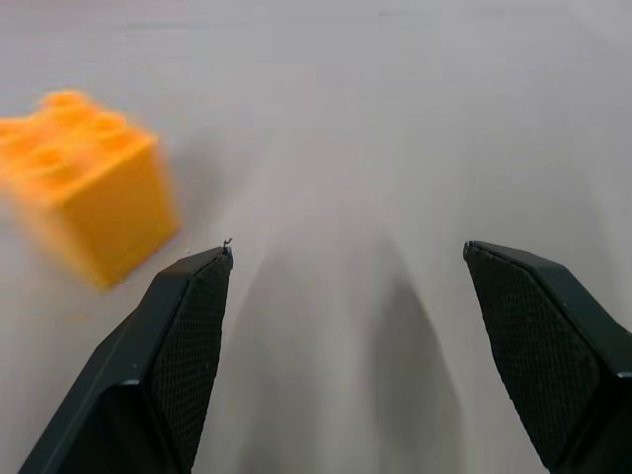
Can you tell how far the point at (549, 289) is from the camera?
0.069 meters.
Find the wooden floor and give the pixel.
Not visible.
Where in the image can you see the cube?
(83, 183)
